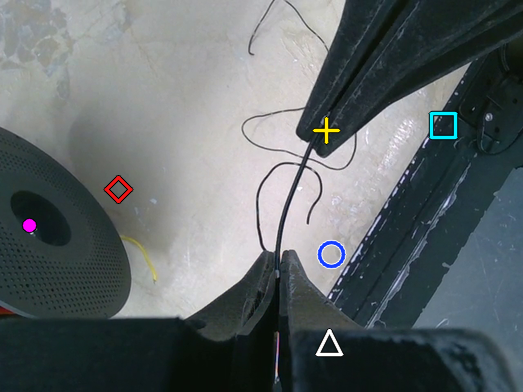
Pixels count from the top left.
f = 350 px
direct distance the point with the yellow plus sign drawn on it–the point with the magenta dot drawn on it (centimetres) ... 28.0
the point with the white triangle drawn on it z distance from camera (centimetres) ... 3.3
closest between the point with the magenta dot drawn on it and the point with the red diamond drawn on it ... point with the magenta dot drawn on it
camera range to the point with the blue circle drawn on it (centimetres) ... 41.3
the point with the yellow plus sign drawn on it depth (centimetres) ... 10.5
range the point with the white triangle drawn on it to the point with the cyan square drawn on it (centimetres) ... 43.0
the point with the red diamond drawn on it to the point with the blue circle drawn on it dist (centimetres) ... 25.5
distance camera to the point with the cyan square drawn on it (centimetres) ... 39.6
